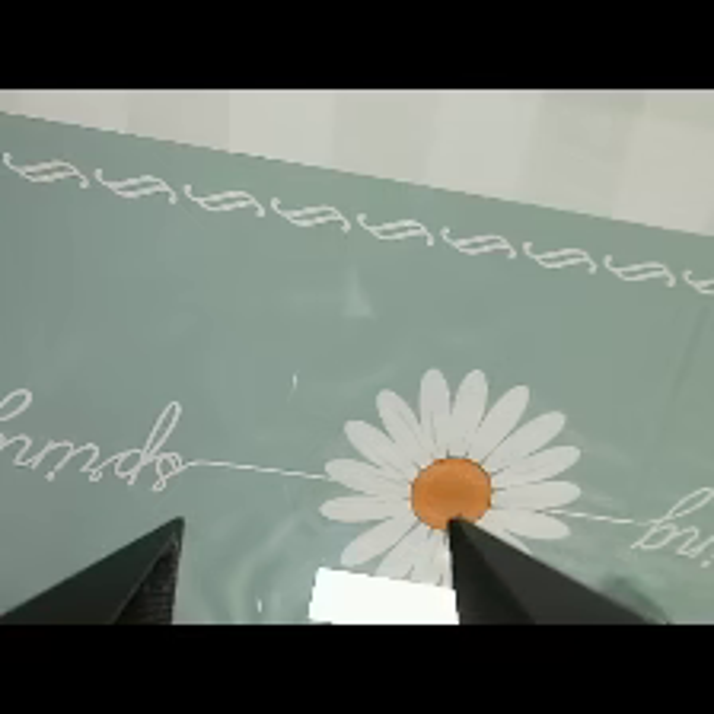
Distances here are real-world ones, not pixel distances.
Q: Length of the straight line joining pixel 141,584 and pixel 68,361? No need to be exact.
A: 18 centimeters
Q: the depth at pixel 699,463? No need to be exact.
A: 34 centimeters
Q: Range to pixel 186,304? No need to be exact.
A: 31 centimeters
Q: Pixel 141,584 is how far from the camera? No need to be exact.
A: 16 centimeters
Q: Calculate the distance from pixel 186,304 to pixel 699,463. No need to be exact.
A: 24 centimeters
Q: Between pixel 301,511 and pixel 227,208, which is further from where the shot was taken?
A: pixel 301,511
